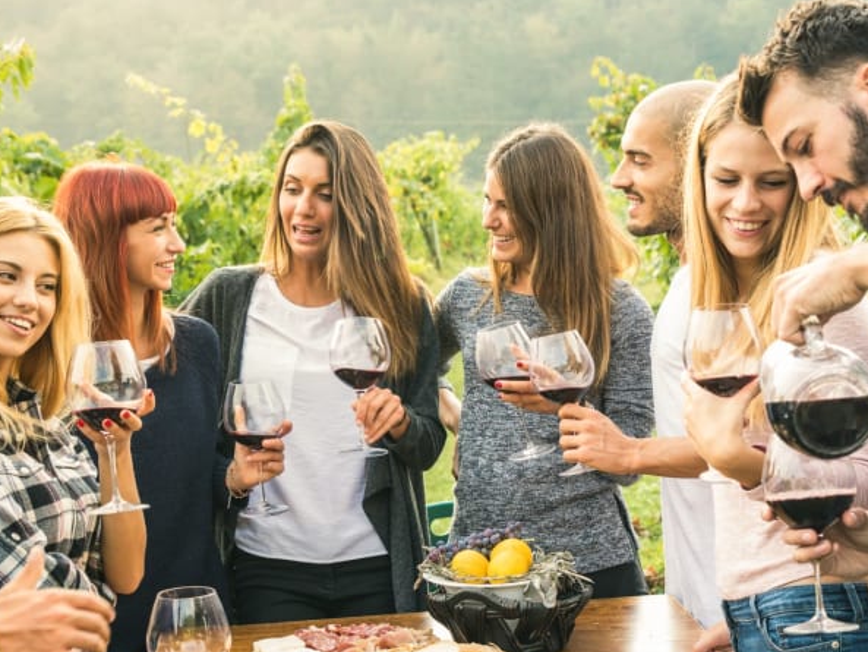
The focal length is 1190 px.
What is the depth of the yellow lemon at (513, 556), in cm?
230.3
